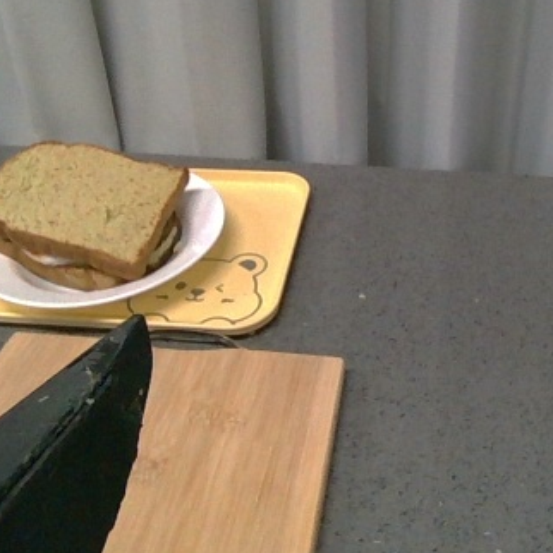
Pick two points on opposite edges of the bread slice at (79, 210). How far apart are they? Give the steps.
True size ≈ 11.1 cm
Edges: (61, 282), (96, 146)
Apparent size = √((96 − 61)² + (282 − 146)²) = 140 px
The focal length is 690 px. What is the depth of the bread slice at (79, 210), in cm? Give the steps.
Distance from the camera = focal length × true size ÷ apparent size = 690 × 11.1 ÷ 140 = 54.7 cm
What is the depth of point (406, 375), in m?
0.473
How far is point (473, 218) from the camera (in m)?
0.652
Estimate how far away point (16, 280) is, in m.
0.518
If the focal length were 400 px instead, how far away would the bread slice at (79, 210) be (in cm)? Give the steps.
Distance from the camera = focal length × true size ÷ apparent size = 400 × 11.1 ÷ 140 = 31.7 cm
